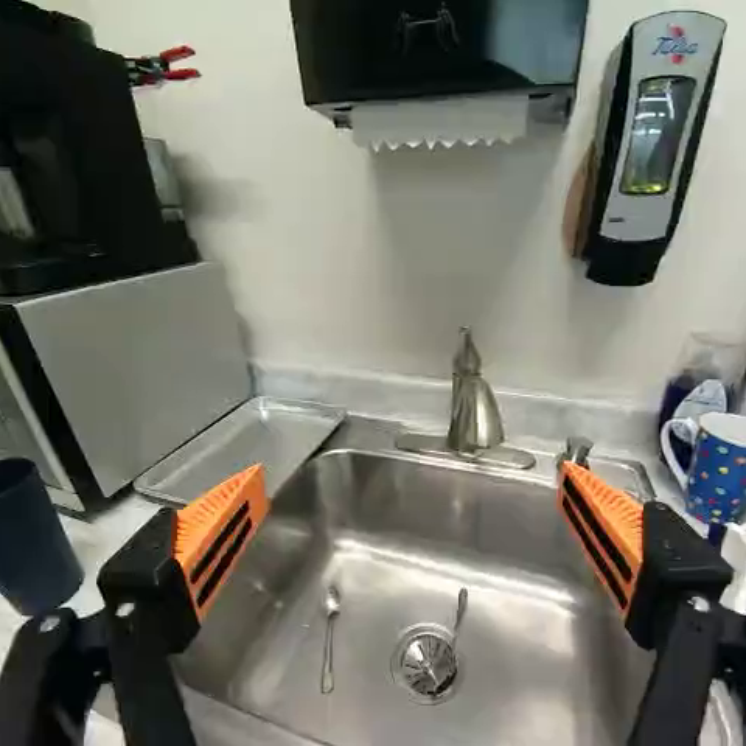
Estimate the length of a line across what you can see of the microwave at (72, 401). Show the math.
Physical size ≈ 30.0 cm
Edge pixels: (64, 293), (82, 511)
Size in the image = sqrt((82 - 64)^2 + (511 - 293)^2) = 219 px
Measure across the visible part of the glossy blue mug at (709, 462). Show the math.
Physical size ≈ 14.5 cm
Edge pixels: (687, 508), (732, 416)
Size in the image = sqrt((732 - 687)^2 + (508 - 416)^2) = 102 px
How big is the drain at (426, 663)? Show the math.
Physical size ≈ 10.1 cm
Edge pixels: (392, 663), (457, 663)
Size in the image = 457 - 392 = 65 px
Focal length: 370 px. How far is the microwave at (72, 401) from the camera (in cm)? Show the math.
Distance = focal length * physical size / size in the image = 370 * 30.0 / 219 = 50.7 cm
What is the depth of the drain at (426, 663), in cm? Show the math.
Distance = focal length * physical size / size in the image = 370 * 10.1 / 65 = 57.5 cm
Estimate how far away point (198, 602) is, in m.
0.12
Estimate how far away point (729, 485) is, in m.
0.48
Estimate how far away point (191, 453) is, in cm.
67.4
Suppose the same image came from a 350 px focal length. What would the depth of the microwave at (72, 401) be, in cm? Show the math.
Distance = focal length * physical size / size in the image = 350 * 30.0 / 219 = 47.9 cm
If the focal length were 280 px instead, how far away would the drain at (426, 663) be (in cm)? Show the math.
Distance = focal length * physical size / size in the image = 280 * 10.1 / 65 = 43.5 cm
